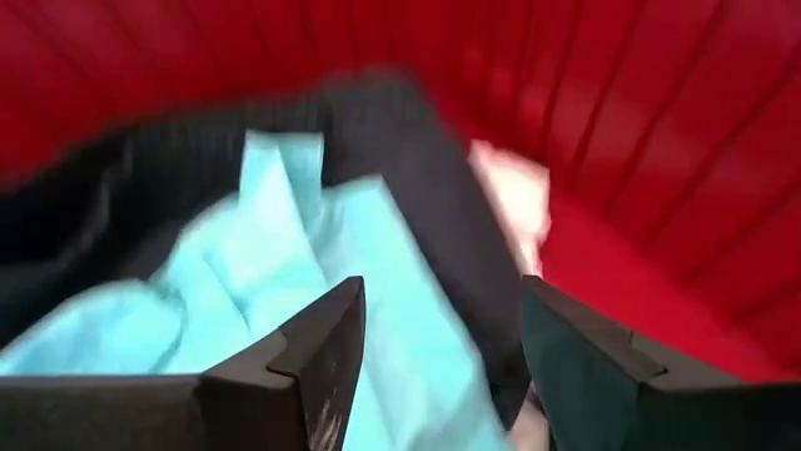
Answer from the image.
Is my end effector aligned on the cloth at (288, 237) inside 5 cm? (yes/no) No
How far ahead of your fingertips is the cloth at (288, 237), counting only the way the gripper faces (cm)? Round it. 8 cm
